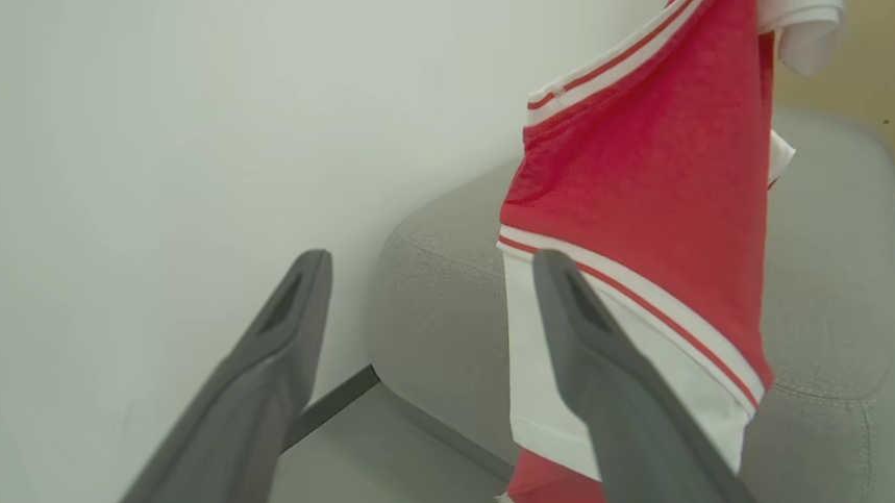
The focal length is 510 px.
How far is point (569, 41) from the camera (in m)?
1.002
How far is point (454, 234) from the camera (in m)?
0.594
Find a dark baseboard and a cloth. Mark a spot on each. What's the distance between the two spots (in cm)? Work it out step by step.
Dark baseboard: pixel (356, 385), depth ≈ 79.6 cm
Cloth: pixel (644, 174), depth ≈ 23.5 cm
Offset in the image plane ≈ 38.3 cm
Depth offset = 79.6 - 23.5 = 56.1 cm
Total distance = sqrt(offset in the image plane^2 + depth offset^2) = sqrt(38.3^2 + 56.1^2) = 67.9 cm
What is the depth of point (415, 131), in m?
0.739
